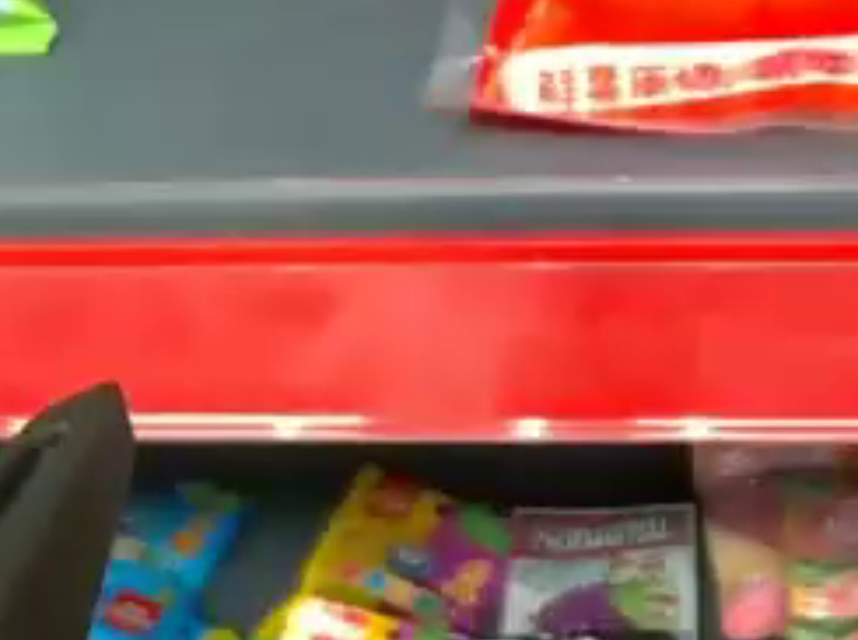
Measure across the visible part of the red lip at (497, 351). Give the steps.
Actual span ≈ 3.8 cm
Edge pixels: (497, 239), (497, 438)
Span in the image = 438 - 239 = 199 px
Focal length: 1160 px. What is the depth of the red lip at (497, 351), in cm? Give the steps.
Distance from the camera = focal length · actual span / span in the image = 1160 · 3.8 / 199 = 22.2 cm
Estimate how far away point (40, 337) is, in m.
0.227
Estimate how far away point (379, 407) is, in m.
0.226
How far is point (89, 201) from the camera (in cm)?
22.1
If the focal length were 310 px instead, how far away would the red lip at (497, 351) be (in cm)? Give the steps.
Distance from the camera = focal length · actual span / span in the image = 310 · 3.8 / 199 = 5.9 cm
